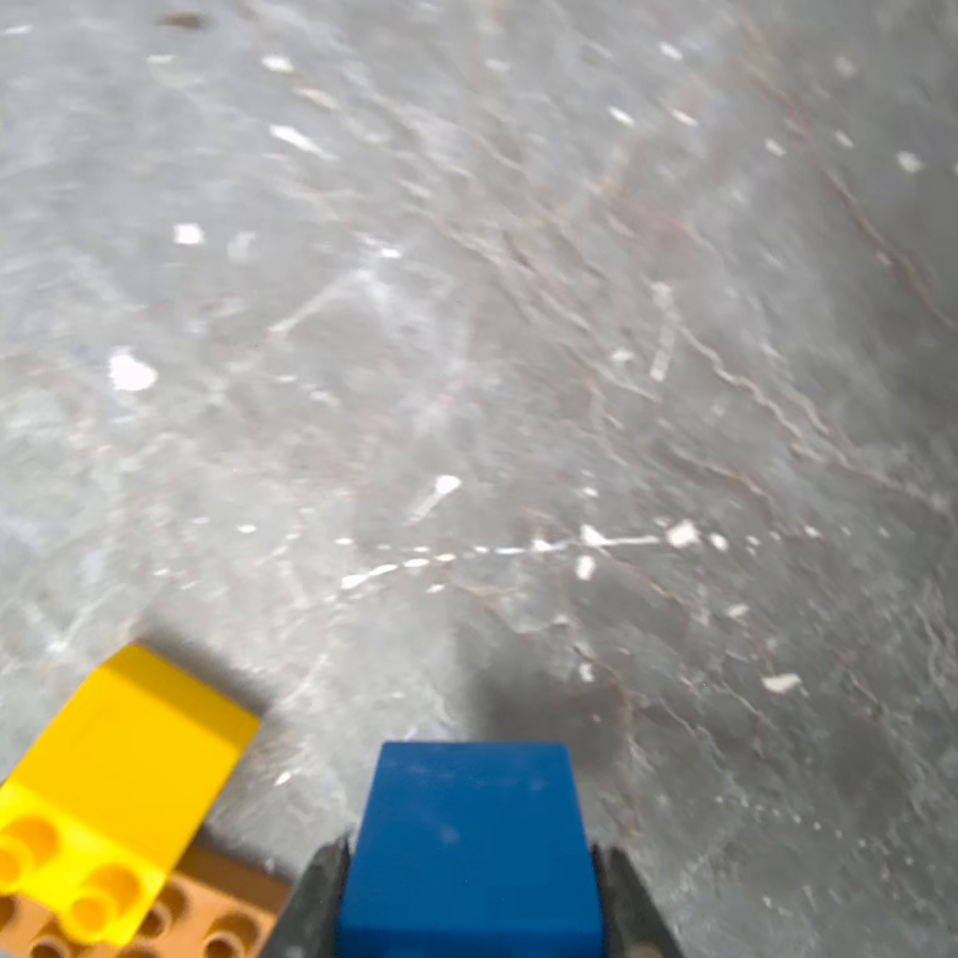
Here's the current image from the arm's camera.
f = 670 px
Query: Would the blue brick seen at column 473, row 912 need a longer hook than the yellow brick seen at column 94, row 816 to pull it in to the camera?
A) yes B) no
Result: B
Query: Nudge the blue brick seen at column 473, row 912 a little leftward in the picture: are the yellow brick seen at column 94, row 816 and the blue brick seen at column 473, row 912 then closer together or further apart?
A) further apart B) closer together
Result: B
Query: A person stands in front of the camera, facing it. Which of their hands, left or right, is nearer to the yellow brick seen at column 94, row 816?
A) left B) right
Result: B
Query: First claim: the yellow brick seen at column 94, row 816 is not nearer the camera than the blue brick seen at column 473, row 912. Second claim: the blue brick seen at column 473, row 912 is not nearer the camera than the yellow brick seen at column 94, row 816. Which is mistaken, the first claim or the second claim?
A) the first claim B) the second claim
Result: B
